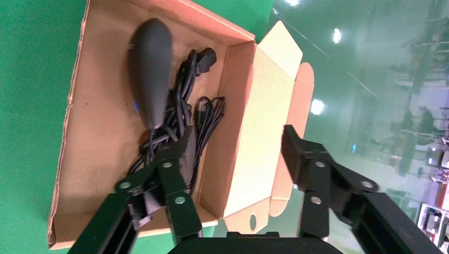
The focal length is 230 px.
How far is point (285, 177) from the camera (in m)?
0.461
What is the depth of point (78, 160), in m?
0.228
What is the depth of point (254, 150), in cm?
35.3
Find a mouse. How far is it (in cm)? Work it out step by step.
Pixel: (152, 69)
Opposite edges: (150, 19), (150, 129)
Span in pixels = 129 - 19 = 110 px
Physical span ≈ 11.1 cm
Distance from the camera = focal length × physical span / span in pixels = 230 × 11.1 / 110 = 23.2 cm
